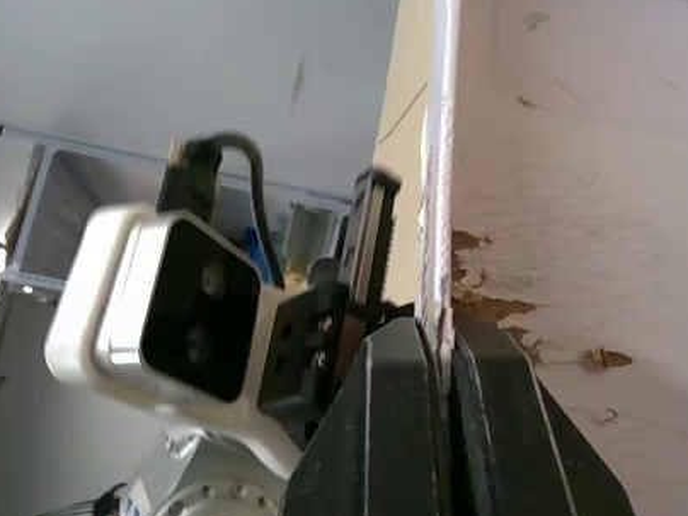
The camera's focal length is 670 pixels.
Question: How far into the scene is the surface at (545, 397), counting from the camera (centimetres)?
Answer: 6.9 centimetres

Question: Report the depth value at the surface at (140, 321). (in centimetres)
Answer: 15.5 centimetres

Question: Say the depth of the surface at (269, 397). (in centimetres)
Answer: 19.1 centimetres

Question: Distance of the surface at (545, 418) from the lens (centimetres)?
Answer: 6.6 centimetres

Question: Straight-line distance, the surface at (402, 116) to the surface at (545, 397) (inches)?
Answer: 23.6 inches

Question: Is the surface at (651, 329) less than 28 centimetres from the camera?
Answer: yes

